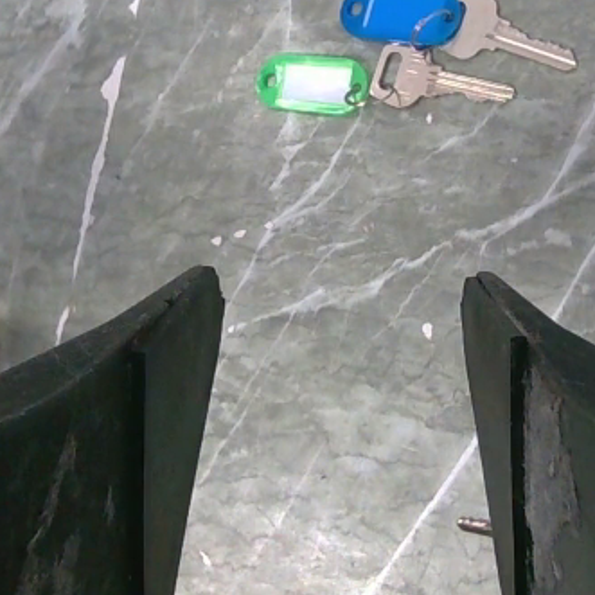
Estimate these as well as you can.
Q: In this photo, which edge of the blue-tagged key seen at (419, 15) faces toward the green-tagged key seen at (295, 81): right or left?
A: left
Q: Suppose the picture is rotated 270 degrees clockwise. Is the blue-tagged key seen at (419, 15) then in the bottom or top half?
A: top
